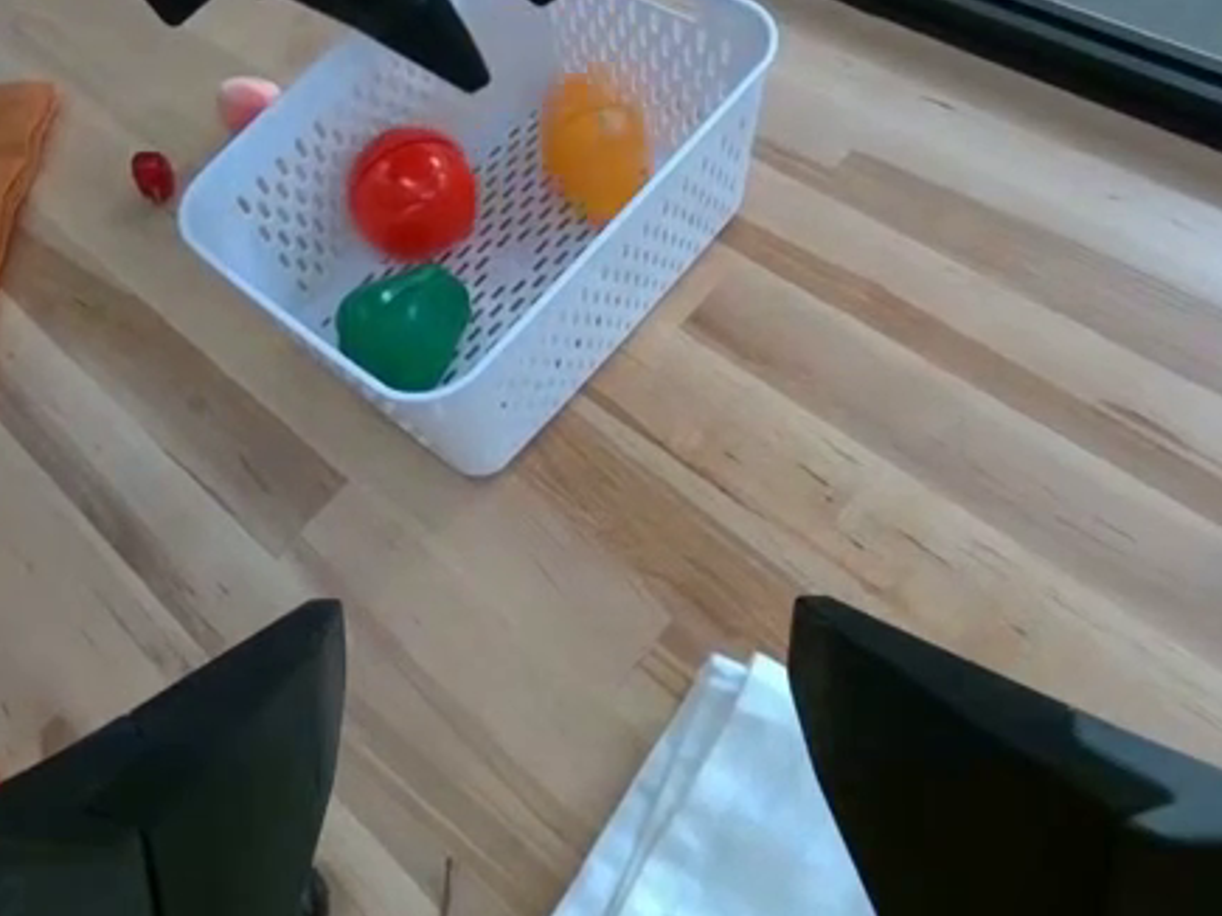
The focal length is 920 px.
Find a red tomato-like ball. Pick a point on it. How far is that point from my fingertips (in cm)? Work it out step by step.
Where the fingertips would meet: pixel (581, 636), depth ≈ 10.9 cm
Red tomato-like ball: pixel (414, 195), depth ≈ 37.0 cm
Ahead = object depth − fingertip depth = 37.0 − 10.9 = 26.1 cm
Right of the fingertips ≈ -4.2 cm
Down from the fingertips ≈ -13.4 cm
Total distance = √(ahead² + right² + down²) = √(26.1² + (-4.2)² + (-13.4)²) = 29.6 cm
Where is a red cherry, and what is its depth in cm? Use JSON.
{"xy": [153, 172], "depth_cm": 45.4}
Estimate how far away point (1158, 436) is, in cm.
31.6
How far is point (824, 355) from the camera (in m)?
0.35
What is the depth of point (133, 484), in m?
0.40
